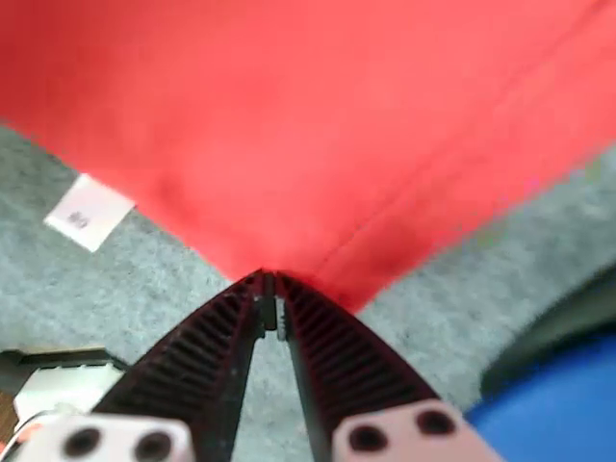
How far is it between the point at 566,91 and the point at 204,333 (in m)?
0.107

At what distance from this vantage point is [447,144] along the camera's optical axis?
4.80 inches

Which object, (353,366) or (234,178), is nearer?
(353,366)

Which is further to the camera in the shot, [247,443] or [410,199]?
[247,443]

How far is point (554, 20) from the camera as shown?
101mm

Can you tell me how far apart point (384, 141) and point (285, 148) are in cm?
2.9

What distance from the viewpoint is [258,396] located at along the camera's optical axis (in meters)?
0.210

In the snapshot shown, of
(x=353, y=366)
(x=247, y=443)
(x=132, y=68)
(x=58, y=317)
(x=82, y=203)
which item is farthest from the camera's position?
(x=247, y=443)

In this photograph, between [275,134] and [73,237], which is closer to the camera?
[275,134]

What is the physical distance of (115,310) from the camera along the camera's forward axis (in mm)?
190

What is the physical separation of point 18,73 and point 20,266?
3.52 inches

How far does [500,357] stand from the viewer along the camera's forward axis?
16.8 centimetres

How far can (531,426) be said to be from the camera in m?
0.136

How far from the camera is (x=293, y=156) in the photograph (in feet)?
0.432

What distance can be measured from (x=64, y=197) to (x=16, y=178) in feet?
0.058

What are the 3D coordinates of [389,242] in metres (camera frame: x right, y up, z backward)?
(0.028, -0.005, -0.142)

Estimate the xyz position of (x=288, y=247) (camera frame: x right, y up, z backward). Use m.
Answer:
(-0.005, -0.008, -0.150)

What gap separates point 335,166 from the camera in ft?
0.430

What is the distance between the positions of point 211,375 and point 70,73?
0.314ft

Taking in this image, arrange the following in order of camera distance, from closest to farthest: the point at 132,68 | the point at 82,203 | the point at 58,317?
the point at 132,68, the point at 82,203, the point at 58,317

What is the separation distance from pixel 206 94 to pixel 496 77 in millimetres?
77

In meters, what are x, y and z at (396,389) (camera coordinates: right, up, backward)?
(0.018, -0.032, -0.086)

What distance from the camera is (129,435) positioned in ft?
0.238
